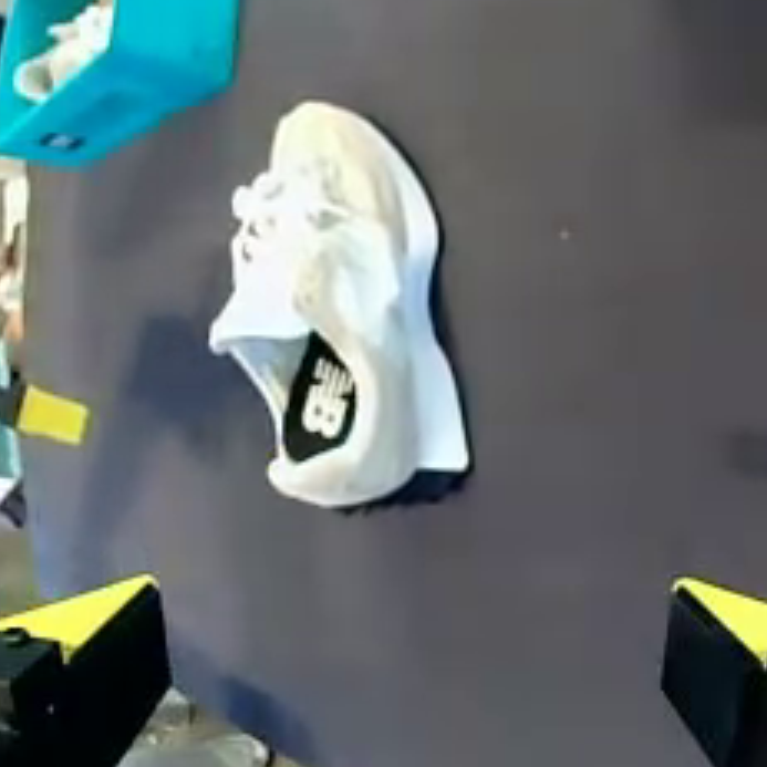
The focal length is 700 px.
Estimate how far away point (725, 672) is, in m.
0.087
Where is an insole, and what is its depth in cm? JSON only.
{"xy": [323, 386], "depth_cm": 41.5}
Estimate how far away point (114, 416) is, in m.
0.767
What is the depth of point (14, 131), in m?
0.683
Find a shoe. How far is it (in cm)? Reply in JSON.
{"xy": [323, 320], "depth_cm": 39.3}
